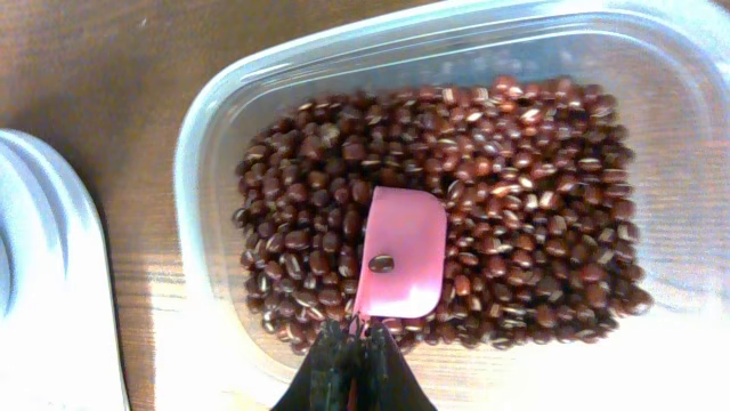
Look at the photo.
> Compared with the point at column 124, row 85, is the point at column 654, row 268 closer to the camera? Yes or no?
Yes.
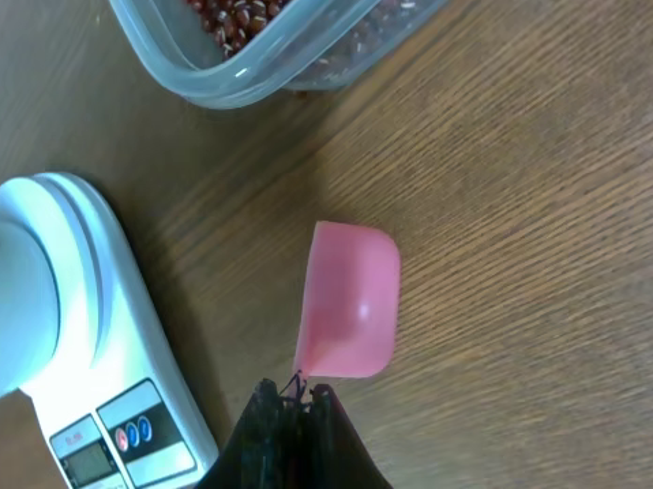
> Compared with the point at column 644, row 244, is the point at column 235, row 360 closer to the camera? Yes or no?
No.
